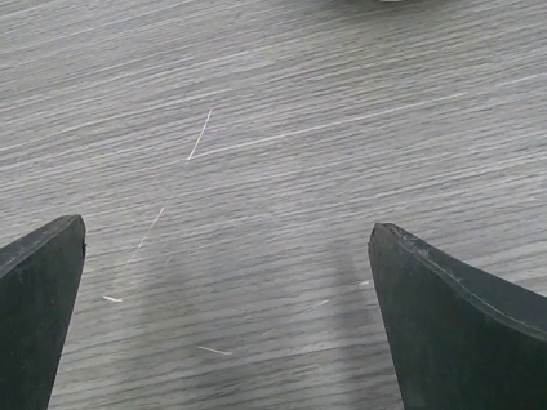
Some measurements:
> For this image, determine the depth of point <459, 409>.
Approx. 9.7 cm.
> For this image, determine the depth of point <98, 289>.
Approx. 20.4 cm.
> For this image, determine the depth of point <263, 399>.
Approx. 18.0 cm.
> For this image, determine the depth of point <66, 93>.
Approx. 25.2 cm.
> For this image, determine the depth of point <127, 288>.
Approx. 20.3 cm.
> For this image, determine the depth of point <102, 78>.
Approx. 25.4 cm.
